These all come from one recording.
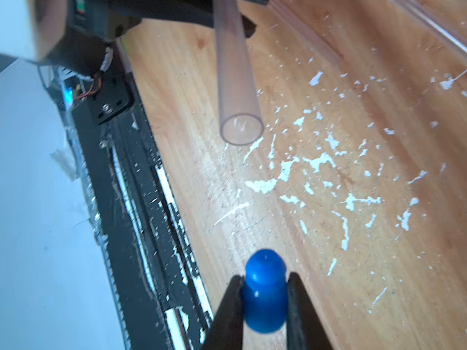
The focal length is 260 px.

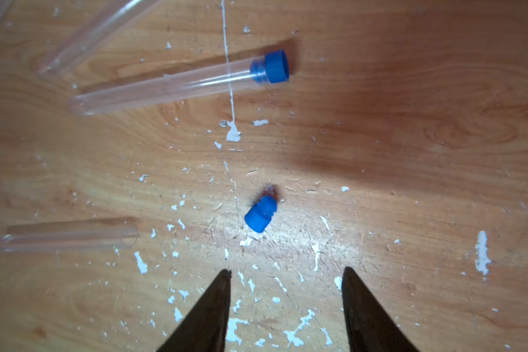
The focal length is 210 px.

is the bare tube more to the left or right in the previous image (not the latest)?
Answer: right
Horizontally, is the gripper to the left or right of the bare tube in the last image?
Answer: right
